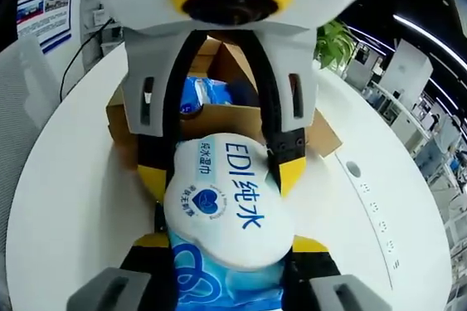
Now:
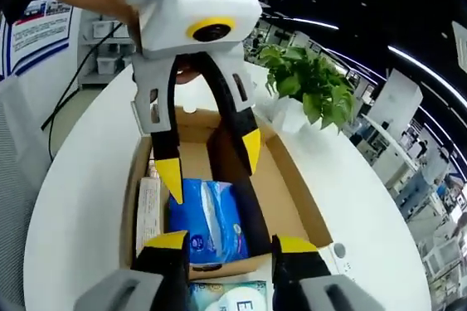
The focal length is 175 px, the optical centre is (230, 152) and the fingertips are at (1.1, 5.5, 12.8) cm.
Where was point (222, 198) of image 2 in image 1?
[216, 89]
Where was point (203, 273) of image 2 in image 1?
[185, 121]
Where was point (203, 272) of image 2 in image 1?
[185, 121]
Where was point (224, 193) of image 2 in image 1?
[219, 88]
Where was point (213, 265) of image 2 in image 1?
[195, 112]
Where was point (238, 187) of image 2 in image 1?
[234, 84]
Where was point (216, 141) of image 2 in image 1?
[217, 62]
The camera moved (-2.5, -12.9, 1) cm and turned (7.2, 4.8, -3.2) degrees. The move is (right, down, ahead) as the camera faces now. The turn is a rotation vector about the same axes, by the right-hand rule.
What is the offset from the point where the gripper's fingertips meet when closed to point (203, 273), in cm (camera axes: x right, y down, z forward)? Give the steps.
In image 1: (185, 121)
Lens distortion: too large to triangulate
Estimated depth ~ 14.6 cm
Right of the camera ~ -2.8 cm
Down from the camera ~ 12.3 cm
Offset = (right, down, depth) - fingertips = (-2.8, 12.3, 14.6) - (1.1, 5.5, 12.8) = (-3.9, 6.8, 1.8) cm
Between the fingers? no
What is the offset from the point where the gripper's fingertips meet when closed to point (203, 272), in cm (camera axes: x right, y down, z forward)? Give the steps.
In image 1: (185, 121)
Lens distortion: too large to triangulate
Estimated depth ~ 14.3 cm
Right of the camera ~ -2.7 cm
Down from the camera ~ 11.9 cm
Offset = (right, down, depth) - fingertips = (-2.7, 11.9, 14.3) - (1.1, 5.5, 12.8) = (-3.8, 6.4, 1.5) cm
Between the fingers? no
